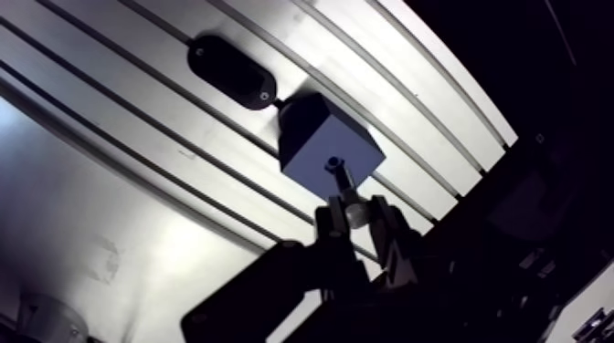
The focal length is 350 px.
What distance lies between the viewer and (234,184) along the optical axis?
41.9 centimetres

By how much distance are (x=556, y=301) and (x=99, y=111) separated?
0.428m

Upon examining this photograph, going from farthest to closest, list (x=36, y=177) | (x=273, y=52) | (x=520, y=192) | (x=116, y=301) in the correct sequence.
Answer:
(x=520, y=192)
(x=116, y=301)
(x=36, y=177)
(x=273, y=52)

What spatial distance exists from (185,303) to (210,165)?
24.5 cm

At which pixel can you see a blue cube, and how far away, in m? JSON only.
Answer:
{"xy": [325, 146], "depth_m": 0.324}

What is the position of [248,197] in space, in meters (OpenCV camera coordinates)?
(-0.056, 0.028, 0.430)

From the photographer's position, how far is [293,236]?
1.526 feet

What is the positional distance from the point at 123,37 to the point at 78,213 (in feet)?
0.790

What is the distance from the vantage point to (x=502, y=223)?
1105 millimetres

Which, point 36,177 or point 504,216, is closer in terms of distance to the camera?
point 36,177

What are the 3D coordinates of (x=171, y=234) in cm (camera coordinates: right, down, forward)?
(-16.0, 7.8, 43.5)

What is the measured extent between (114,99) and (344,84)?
0.845 feet

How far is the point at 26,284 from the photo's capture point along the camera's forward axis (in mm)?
466

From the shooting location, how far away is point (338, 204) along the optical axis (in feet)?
0.539

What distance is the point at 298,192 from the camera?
1.416 ft

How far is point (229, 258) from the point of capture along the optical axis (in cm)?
46.4

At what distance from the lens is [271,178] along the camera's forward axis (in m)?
0.419

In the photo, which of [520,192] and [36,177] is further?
[520,192]
